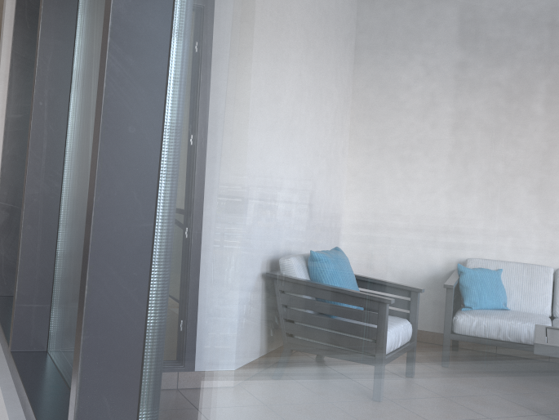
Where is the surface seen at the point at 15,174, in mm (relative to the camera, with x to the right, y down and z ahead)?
(-1329, -179, 3614)

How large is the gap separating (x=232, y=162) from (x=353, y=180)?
1.14 ft

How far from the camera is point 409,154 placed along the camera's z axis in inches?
26.2

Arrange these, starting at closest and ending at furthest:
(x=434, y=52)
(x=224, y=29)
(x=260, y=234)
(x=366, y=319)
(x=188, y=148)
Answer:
(x=434, y=52) → (x=366, y=319) → (x=260, y=234) → (x=224, y=29) → (x=188, y=148)

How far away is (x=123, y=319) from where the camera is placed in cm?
139

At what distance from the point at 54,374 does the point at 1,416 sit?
0.19m

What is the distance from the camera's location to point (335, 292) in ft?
2.52

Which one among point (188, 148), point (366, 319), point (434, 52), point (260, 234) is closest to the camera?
point (434, 52)

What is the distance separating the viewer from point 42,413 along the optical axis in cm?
186

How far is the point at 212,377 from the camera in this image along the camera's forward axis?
1.07m

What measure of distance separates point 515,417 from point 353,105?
36 centimetres

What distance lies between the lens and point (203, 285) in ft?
3.74

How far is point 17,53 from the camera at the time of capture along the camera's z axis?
3.59 metres

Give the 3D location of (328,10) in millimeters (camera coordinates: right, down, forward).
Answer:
(56, -230, 829)

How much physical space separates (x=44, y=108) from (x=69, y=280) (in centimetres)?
64

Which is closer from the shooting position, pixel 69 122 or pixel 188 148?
pixel 188 148

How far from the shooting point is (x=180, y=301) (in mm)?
1236

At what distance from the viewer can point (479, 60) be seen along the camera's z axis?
59cm

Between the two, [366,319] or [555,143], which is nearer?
[555,143]

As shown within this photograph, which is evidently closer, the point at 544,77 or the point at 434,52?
the point at 544,77

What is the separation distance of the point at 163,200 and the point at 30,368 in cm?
119

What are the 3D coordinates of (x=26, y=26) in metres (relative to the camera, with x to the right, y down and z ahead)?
(-1.28, -0.93, 3.60)

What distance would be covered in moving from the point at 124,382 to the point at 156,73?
60cm
